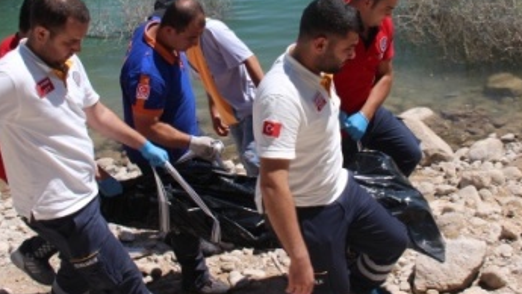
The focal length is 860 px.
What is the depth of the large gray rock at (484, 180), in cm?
633.2
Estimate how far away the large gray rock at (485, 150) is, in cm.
736.7
